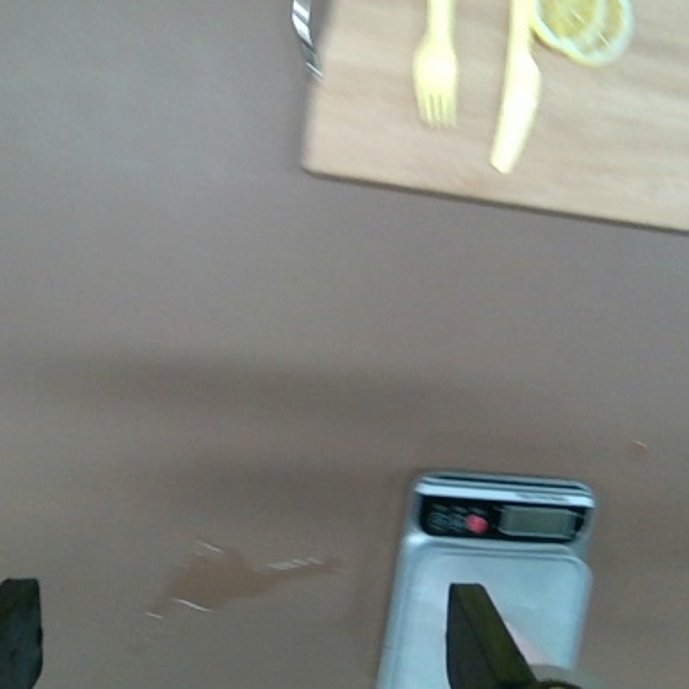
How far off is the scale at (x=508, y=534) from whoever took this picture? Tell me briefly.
I'd say 51.5 cm.
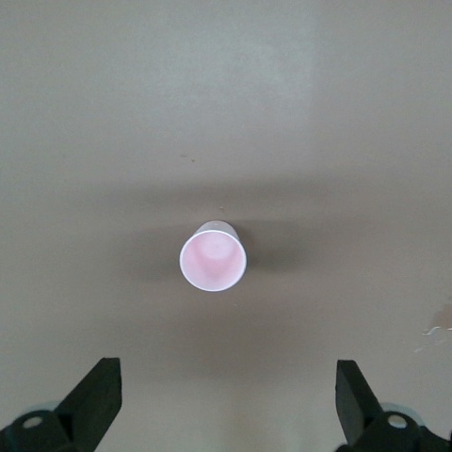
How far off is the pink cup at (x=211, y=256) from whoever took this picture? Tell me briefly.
I'd say 50.3 cm.
